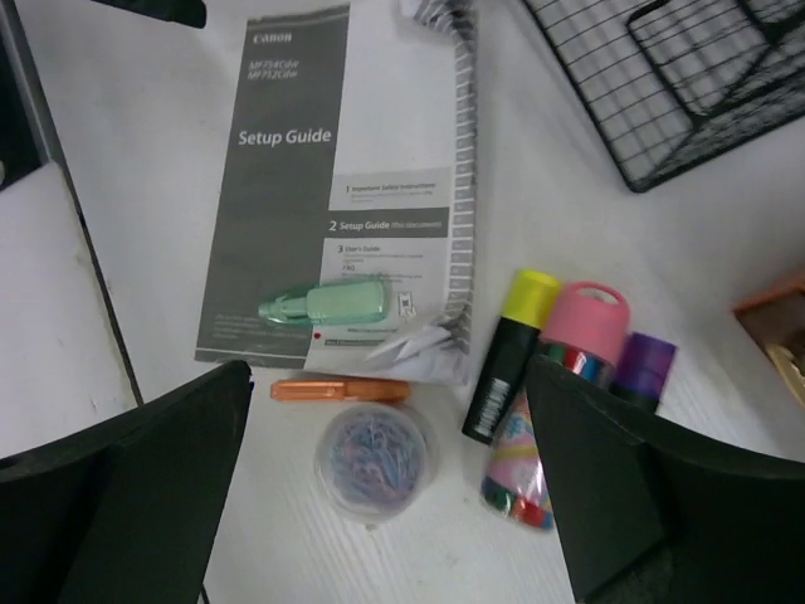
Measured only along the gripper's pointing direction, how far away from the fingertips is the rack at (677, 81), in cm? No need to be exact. Roughly 23 cm.
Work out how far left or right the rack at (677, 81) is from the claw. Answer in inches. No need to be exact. 7 in right.
